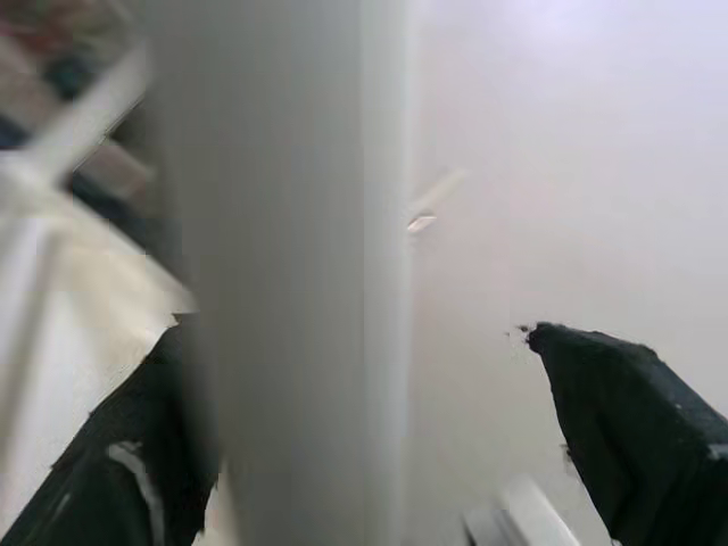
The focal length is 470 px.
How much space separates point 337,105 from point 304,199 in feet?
0.038

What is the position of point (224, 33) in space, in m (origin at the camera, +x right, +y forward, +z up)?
(-0.015, 0.048, 0.025)

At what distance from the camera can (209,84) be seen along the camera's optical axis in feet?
0.165

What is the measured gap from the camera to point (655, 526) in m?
0.066

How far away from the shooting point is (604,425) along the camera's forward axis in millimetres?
77

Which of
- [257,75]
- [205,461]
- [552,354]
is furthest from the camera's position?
[552,354]

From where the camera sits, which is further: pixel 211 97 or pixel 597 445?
pixel 597 445

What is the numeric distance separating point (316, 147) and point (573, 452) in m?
0.072

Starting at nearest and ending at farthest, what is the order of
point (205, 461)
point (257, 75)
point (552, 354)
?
point (257, 75) → point (205, 461) → point (552, 354)

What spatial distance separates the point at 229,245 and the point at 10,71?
100.7 centimetres

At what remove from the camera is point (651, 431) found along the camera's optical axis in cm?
6.8

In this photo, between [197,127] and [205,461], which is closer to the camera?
[197,127]

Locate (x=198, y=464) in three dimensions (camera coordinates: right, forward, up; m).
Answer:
(-0.027, 0.074, -0.031)

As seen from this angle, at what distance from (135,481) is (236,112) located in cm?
4.9

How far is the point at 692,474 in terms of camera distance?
0.061 m

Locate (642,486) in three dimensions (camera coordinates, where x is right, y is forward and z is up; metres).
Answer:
(0.040, 0.068, -0.032)

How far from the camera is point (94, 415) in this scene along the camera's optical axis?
0.066m

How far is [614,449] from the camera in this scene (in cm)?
7.4

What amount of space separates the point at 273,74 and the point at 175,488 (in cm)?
5.9

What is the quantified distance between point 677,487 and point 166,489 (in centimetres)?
7.1

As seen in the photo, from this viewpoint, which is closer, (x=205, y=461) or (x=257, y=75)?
(x=257, y=75)

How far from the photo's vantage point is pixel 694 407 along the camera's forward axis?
0.065 meters

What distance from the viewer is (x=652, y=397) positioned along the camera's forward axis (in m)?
0.068
